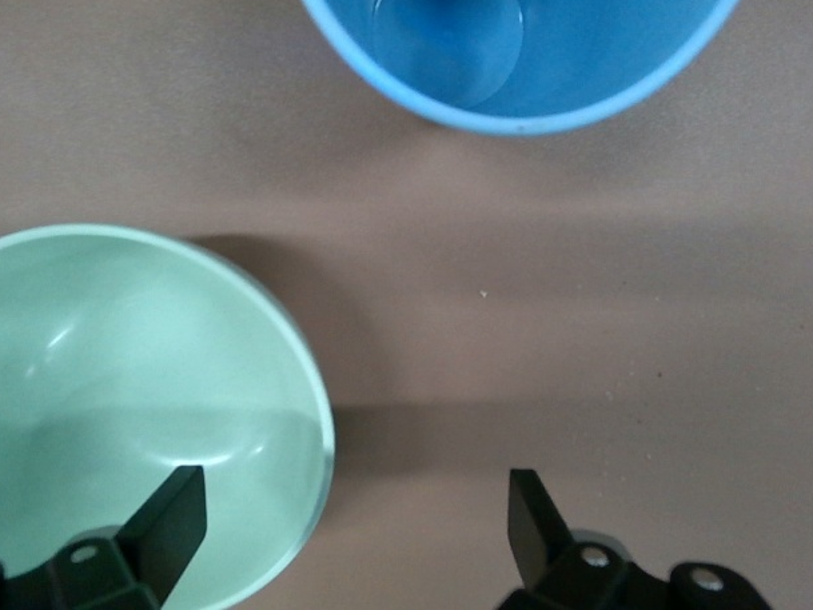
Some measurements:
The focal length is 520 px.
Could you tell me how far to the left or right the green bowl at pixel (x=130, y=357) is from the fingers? left by 9.3 centimeters
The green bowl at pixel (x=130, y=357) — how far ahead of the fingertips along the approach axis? around 4.2 centimeters
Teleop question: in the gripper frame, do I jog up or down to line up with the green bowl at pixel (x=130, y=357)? up
